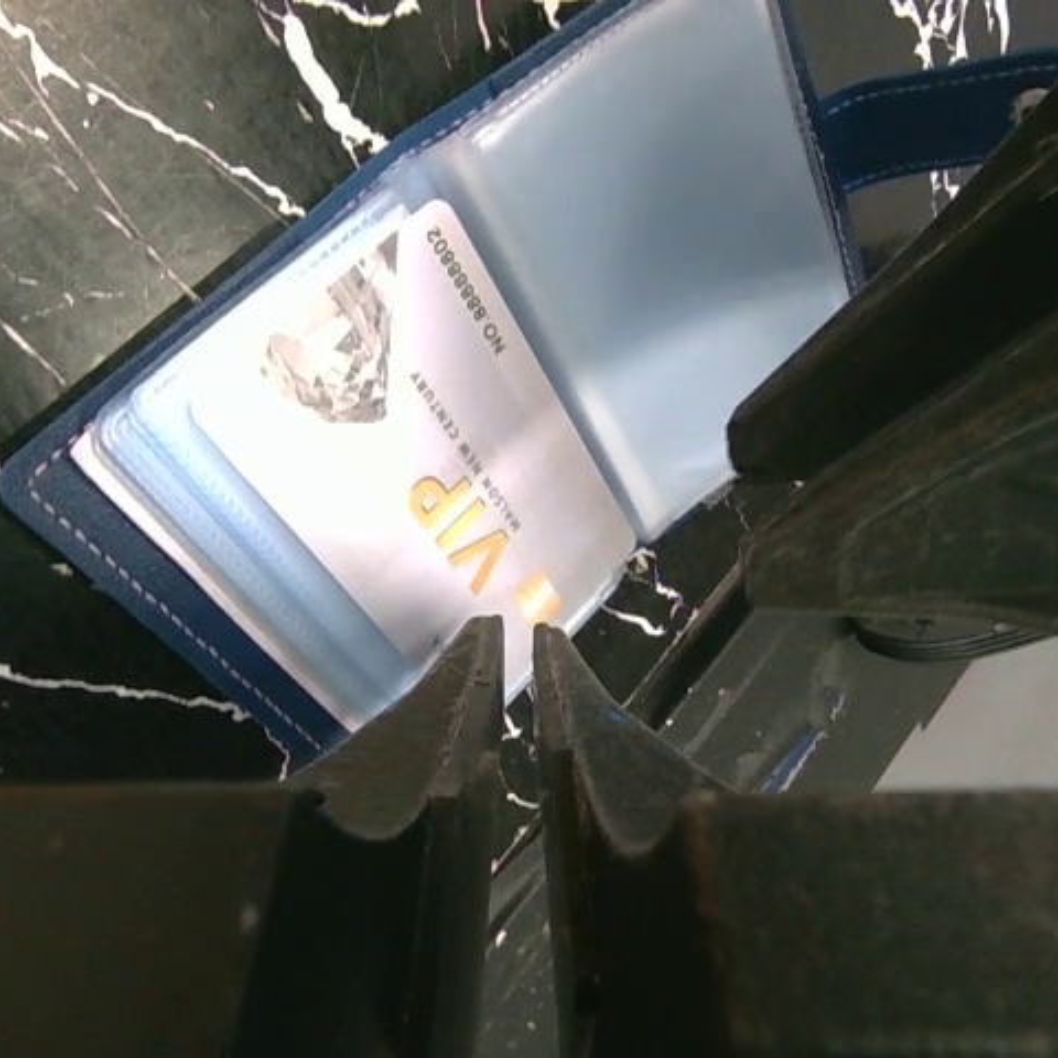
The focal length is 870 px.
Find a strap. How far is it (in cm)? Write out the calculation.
Location: (931, 120)
Opposite edges: (941, 69), (962, 164)
Size in the image = √((962 − 941)² + (164 − 69)²) = 97 px
Actual size ≈ 1.8 cm
Distance from the camera = focal length × actual size / size in the image = 870 × 1.8 / 97 = 16.1 cm
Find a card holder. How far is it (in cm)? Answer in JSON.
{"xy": [627, 197], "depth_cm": 15.8}
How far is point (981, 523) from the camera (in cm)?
10.2
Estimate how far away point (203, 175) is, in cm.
13.0
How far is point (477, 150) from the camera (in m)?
0.141
